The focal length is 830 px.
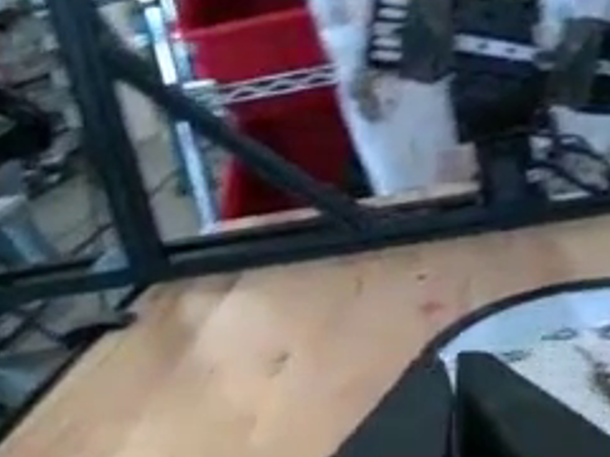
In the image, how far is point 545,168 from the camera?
755mm

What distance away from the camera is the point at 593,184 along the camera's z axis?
0.749 metres

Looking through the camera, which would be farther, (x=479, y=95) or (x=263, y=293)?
(x=263, y=293)

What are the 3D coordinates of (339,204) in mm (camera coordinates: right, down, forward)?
(35, -23, 807)

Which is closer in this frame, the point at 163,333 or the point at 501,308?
the point at 501,308

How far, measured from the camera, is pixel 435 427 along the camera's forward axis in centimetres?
8.1

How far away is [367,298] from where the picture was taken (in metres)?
0.681

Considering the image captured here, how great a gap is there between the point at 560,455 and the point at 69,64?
2.507 ft

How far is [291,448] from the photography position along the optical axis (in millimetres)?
473

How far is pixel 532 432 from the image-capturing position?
7.9cm

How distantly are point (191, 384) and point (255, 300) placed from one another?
156 millimetres

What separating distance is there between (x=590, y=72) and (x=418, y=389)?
515mm

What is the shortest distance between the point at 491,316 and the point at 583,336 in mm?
58

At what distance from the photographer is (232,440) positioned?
50.0cm

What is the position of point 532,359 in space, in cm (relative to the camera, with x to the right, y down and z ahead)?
(13.0, 7.5, 45.9)

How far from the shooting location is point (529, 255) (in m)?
0.692

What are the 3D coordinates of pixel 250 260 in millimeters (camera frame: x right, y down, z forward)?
(-52, 32, 835)

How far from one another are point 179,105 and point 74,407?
0.333 meters

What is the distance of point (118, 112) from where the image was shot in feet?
2.626

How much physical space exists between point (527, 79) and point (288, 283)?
297 millimetres
